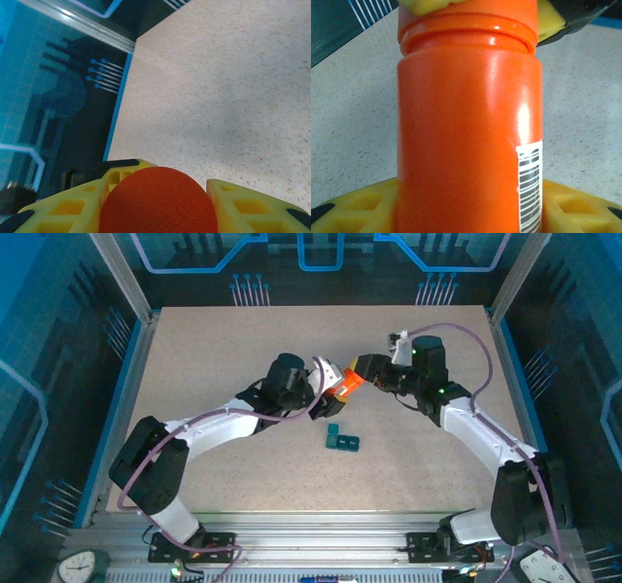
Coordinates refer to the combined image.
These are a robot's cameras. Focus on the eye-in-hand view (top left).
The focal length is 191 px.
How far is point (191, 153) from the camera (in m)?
0.377
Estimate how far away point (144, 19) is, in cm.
65.0
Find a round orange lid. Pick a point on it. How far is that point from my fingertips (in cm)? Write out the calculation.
Where the fingertips would meet: at (159, 188), depth ~ 9.3 cm
Round orange lid: at (158, 194), depth ~ 7.7 cm
Forward = object depth - fingertip depth = 7.7 - 9.3 = -1.6 cm
Right of the fingertips ~ -0.1 cm
Down from the fingertips ~ -0.4 cm
Straight-line distance = sqrt(forward**2 + right**2 + down**2) = sqrt((-1.6)**2 + (-0.1)**2 + (-0.4)**2) = 1.7 cm
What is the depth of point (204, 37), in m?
0.434
